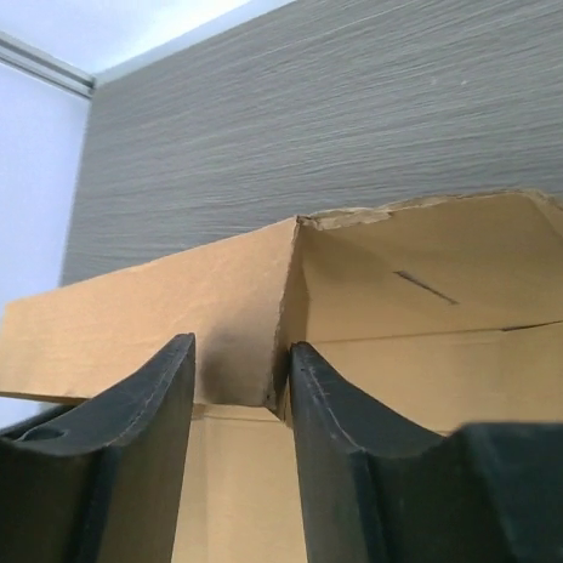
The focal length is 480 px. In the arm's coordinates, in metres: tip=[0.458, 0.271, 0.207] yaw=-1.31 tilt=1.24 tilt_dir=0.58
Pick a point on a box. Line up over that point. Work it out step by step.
Box: at (434, 330)
Spot straight below the gripper: (240, 347)
Error right in the picture ≈ -0.006 m (measured in the arm's xy plane; from this camera angle, the point appears right of the landing spot)
Error up in the picture ≈ 0.028 m
Picture right, in the arm's axes = (cos(yaw), sin(yaw)) = (cos(-1.31), sin(-1.31)) = (0.258, -0.966)
Picture up, in the arm's axes = (-sin(yaw), cos(yaw)) = (0.966, 0.258)
Move = error right * picture right + error up * picture up = -0.006 * (0.258, -0.966) + 0.028 * (0.966, 0.258) = (0.025, 0.013) m
New position = tip + move = (0.458, 0.271) + (0.025, 0.013) = (0.483, 0.284) m
Distance to move = sqrt(0.025^2 + 0.013^2) = 0.028 m
Lined up before the move (within 0.02 m)? 0.028 >= 0.02, so no
